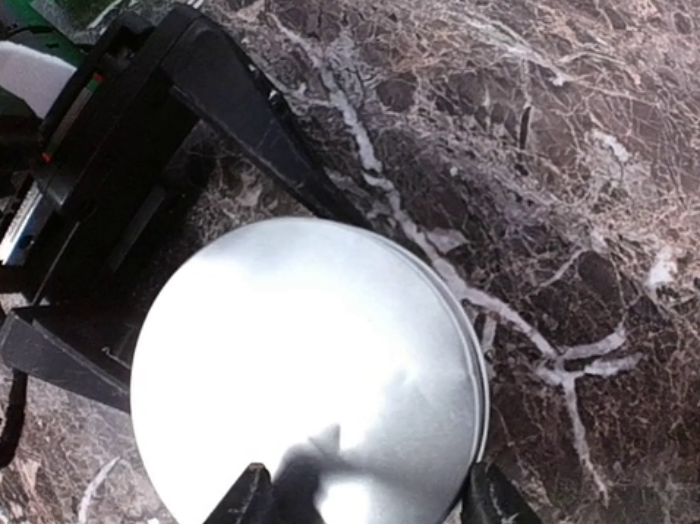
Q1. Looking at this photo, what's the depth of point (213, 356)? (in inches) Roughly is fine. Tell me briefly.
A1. In this image, the depth of point (213, 356) is roughly 4 inches.

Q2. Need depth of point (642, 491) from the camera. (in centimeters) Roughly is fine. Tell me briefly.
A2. Relative to the camera, point (642, 491) sits at a depth of 13 centimeters.

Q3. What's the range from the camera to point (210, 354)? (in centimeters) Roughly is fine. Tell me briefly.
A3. Measured from the camera, point (210, 354) is 11 centimeters away.

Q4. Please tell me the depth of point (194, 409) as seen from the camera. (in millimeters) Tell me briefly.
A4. The estimated depth of point (194, 409) from the camera is 108 millimeters.

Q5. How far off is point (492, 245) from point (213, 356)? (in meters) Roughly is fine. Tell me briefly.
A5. As the crow flies, point (213, 356) to point (492, 245) is 0.10 meters.

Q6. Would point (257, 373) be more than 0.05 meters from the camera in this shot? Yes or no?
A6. Yes

